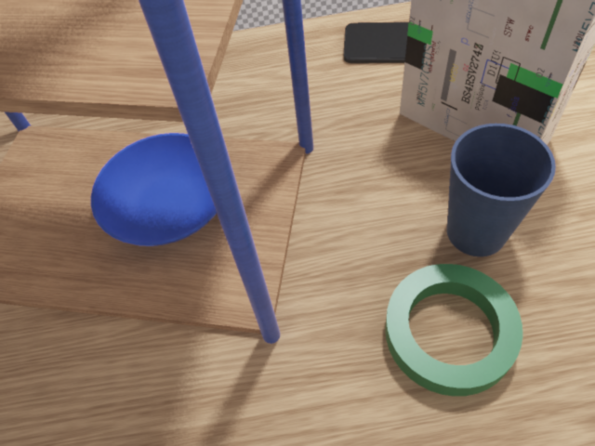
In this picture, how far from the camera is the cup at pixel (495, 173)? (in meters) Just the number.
0.500
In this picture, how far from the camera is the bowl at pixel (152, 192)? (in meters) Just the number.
0.574
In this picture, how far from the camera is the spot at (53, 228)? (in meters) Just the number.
0.565
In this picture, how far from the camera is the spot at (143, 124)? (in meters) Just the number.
0.653
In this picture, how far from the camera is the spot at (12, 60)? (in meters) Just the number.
0.283
